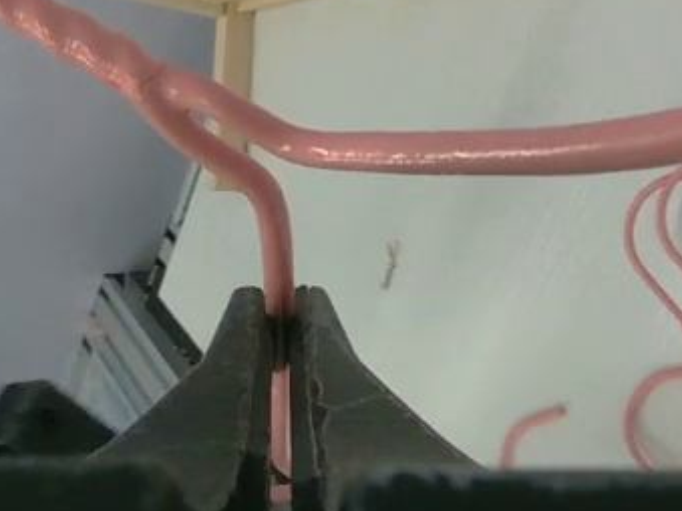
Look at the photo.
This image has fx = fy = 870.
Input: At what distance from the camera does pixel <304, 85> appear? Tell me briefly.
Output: From the lens, pixel <304, 85> is about 58.3 cm away.
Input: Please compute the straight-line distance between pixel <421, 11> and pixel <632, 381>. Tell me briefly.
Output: Going straight from pixel <421, 11> to pixel <632, 381> covers 23.8 cm.
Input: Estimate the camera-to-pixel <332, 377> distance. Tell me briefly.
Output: In camera coordinates, pixel <332, 377> has a depth of 10.2 cm.
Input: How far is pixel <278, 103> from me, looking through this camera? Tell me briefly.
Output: Pixel <278, 103> lies at roughly 60.5 cm from the camera.
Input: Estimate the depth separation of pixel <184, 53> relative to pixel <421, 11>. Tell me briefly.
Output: With pixel <421, 11> set to zero depth, pixel <184, 53> sits at 18.5 cm.
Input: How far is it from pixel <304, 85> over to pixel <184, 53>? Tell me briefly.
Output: Measured in 3D, the distance from pixel <304, 85> to pixel <184, 53> is 15.7 cm.
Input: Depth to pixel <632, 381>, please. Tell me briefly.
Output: Relative to the camera, pixel <632, 381> sits at a depth of 41.8 cm.
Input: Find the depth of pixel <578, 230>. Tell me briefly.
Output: The distance between the lens and pixel <578, 230> is 43.7 cm.
